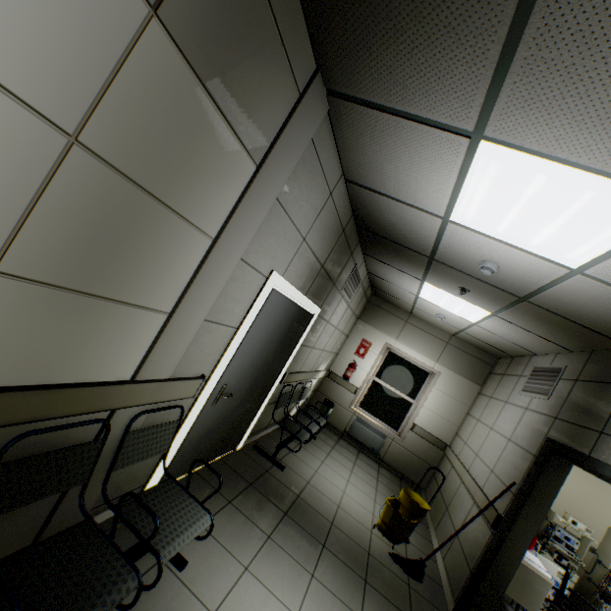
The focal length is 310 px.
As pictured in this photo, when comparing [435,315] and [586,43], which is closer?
[586,43]

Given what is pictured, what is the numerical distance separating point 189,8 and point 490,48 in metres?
1.17

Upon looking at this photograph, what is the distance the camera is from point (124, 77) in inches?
41.8

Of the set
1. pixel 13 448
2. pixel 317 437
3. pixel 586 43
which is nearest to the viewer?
pixel 586 43

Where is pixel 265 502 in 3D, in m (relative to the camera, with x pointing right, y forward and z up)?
(-0.44, 3.47, -2.18)

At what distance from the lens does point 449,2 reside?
46.8 inches

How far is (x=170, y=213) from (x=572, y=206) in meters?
2.18

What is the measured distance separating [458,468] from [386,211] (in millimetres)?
4681

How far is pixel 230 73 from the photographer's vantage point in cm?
140

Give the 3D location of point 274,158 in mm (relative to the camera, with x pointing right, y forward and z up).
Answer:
(-186, 1895, 886)

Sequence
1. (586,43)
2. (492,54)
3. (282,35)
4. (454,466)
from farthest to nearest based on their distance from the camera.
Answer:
(454,466), (282,35), (492,54), (586,43)

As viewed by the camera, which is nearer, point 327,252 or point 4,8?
point 4,8

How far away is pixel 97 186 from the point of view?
1156mm

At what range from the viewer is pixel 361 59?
1632 mm

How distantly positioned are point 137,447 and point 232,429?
5.75 ft

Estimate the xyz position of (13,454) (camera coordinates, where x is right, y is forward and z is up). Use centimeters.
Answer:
(-130, 140, -66)

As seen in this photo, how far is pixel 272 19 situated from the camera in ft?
4.75

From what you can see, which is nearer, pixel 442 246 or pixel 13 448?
pixel 13 448

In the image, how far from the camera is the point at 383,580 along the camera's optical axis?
10.9ft

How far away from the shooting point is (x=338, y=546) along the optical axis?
3.45 meters

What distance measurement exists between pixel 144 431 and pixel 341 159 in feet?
8.31

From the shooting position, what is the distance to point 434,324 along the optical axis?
6972 millimetres

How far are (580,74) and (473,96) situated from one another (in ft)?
1.33
